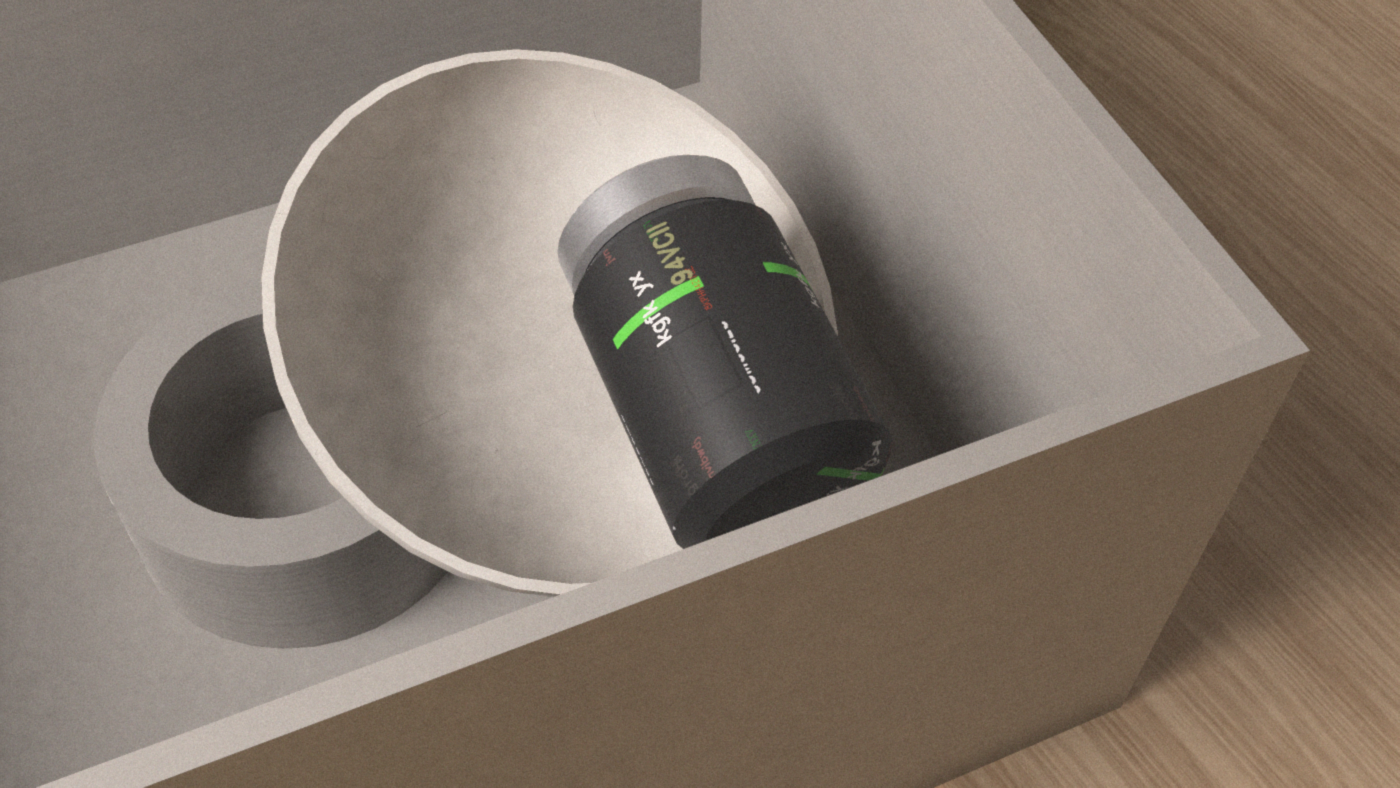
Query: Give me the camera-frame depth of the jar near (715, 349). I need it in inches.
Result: 14.9
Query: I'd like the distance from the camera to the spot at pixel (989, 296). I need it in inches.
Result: 17.4
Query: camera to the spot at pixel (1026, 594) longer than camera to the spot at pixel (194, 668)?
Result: no
